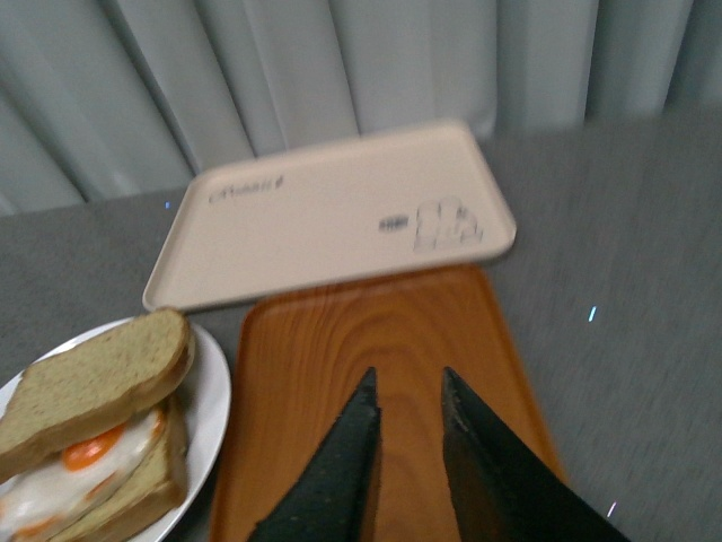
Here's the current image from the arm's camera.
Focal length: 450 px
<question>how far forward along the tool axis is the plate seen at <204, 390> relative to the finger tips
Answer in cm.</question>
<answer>17.6cm along the approach axis.</answer>
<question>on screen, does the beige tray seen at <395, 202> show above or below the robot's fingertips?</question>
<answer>The beige tray seen at <395, 202> appears above the robot's fingertips in the photo.</answer>
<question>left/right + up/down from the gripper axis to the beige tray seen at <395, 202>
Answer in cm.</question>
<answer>The gripper should go 2.9cm to the right and 11.4cm down.</answer>
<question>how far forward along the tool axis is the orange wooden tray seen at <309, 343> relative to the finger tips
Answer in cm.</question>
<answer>22.9cm along the approach axis.</answer>
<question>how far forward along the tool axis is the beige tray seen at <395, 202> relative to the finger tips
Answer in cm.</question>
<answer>40.8cm along the approach axis.</answer>
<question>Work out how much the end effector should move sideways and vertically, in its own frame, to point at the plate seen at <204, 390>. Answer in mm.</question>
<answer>In the end effector's frame, pointing the fingers straight at the plate seen at <204, 390> calls for a shift of 129mm to the left and 177mm down.</answer>
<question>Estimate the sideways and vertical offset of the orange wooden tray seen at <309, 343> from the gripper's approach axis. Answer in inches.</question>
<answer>Go 2.1in to the left and 6.9in down.</answer>
